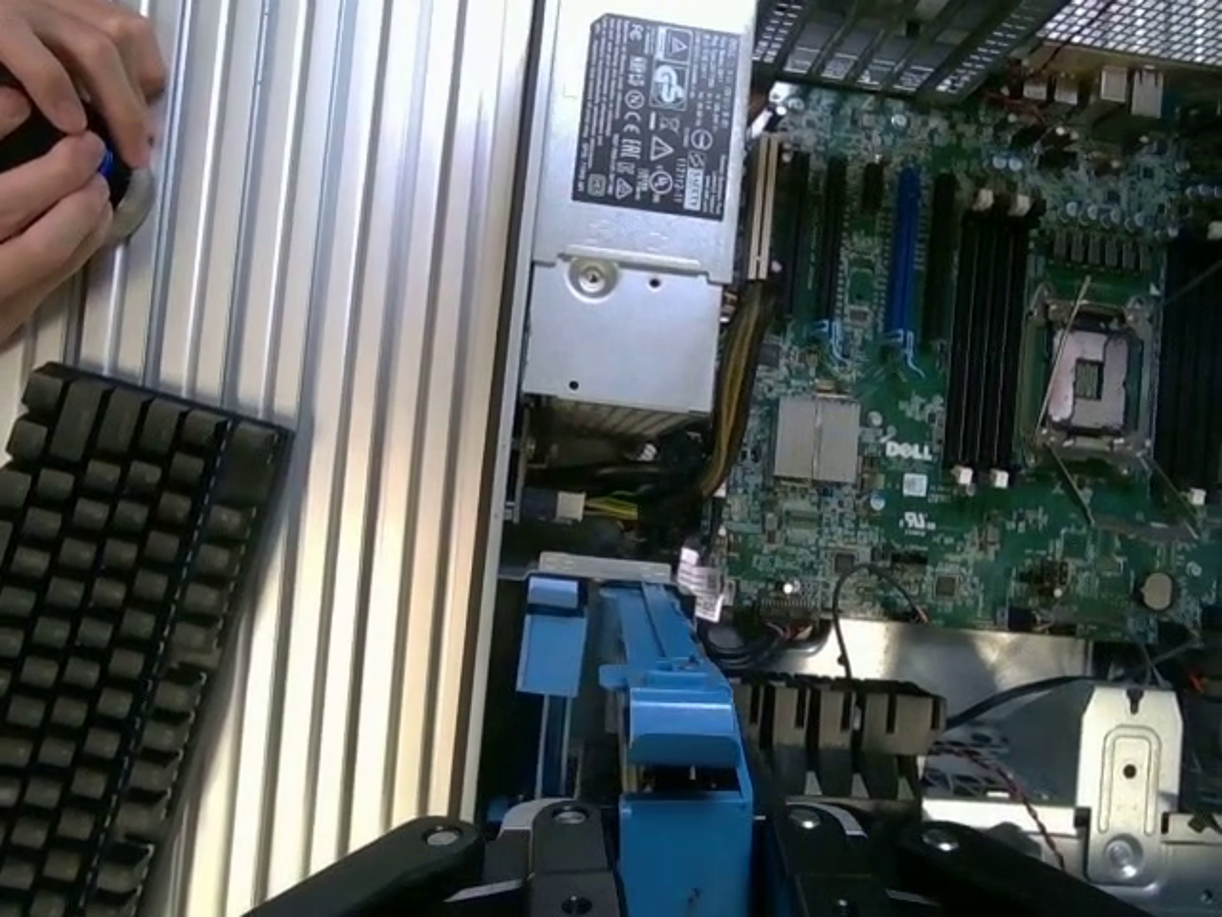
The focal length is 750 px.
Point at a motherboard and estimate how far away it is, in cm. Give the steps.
Location: (986, 421)
Opposite edges: (965, 626), (994, 98)
Size in the image = sqrt((994 - 965)**2 + (626 - 98)**2) = 529 px
True size ~ 28.9 cm
Distance = focal length * true size / size in the image = 750 * 28.9 / 529 = 41.0 cm
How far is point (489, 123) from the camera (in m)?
0.406
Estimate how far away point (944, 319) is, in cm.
40.1
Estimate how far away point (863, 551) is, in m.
0.395
